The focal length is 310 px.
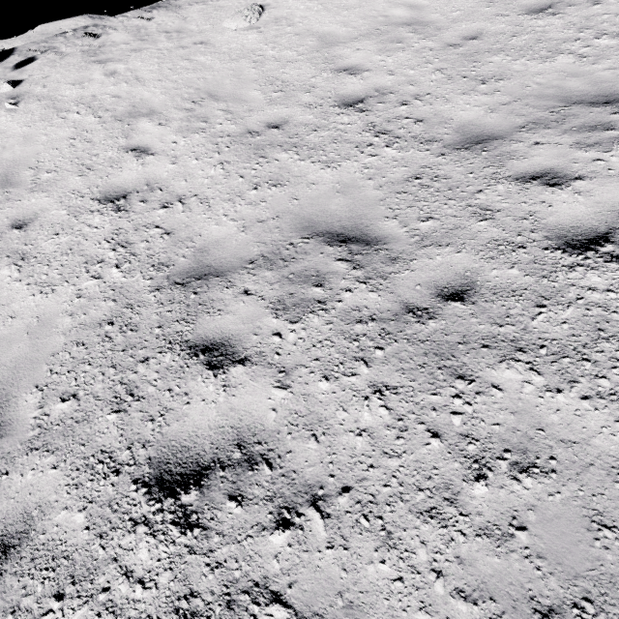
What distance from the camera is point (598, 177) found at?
337 cm

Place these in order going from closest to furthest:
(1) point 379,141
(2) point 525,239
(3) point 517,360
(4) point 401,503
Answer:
(4) point 401,503 < (3) point 517,360 < (2) point 525,239 < (1) point 379,141

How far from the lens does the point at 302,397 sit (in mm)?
2520

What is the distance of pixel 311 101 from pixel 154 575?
21.4ft

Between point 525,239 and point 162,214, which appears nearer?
point 525,239

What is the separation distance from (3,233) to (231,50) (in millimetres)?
5905

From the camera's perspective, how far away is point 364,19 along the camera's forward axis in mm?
6727

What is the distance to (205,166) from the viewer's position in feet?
15.6

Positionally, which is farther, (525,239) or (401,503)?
(525,239)

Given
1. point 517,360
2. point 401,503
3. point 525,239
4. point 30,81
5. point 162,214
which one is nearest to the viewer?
point 401,503

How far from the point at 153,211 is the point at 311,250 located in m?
2.49

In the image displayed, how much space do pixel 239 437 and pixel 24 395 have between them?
231 centimetres

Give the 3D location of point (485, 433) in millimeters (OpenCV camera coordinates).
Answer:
(1213, 859, 2139)

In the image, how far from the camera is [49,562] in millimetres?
2135

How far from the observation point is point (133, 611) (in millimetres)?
1899

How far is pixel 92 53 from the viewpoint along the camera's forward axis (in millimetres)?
7617

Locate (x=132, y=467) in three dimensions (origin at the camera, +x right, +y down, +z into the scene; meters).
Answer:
(-1.39, 1.24, 2.42)

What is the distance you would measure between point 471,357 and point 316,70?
6.22m

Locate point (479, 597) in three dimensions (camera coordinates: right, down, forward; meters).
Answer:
(0.92, 1.56, 1.68)

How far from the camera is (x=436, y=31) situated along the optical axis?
19.8 ft

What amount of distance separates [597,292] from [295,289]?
2.66 m

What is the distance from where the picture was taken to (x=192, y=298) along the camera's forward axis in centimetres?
343

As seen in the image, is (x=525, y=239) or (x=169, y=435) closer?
(x=169, y=435)
